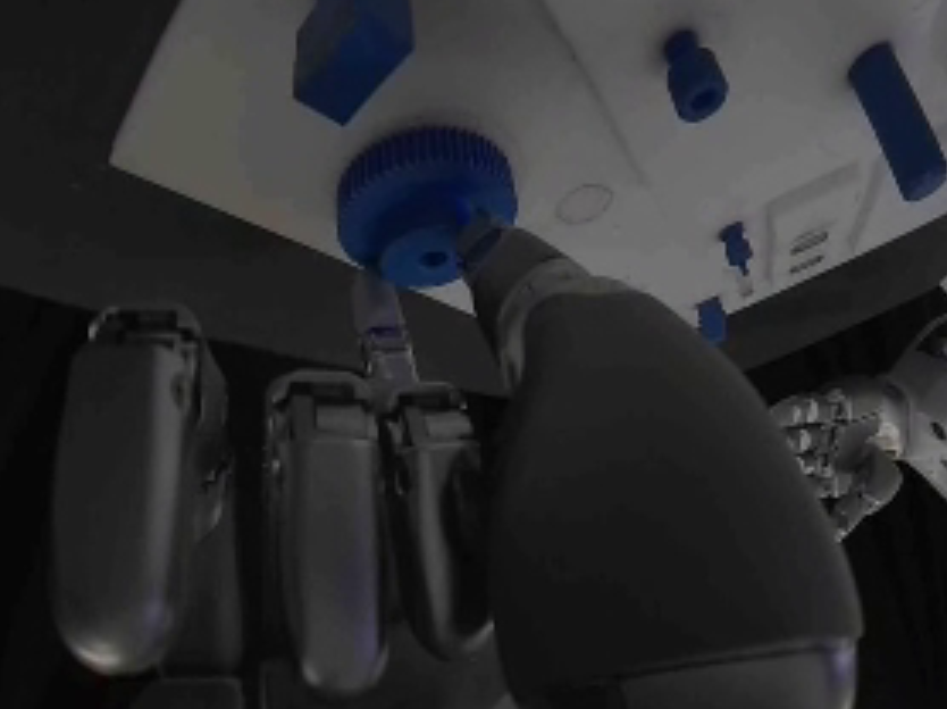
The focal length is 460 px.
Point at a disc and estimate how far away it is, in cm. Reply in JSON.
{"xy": [413, 192], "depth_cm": 12.7}
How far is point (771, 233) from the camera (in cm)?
21.9
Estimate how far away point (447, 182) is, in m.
0.126
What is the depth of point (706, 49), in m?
0.090
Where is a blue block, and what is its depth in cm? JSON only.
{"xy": [352, 28], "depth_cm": 6.5}
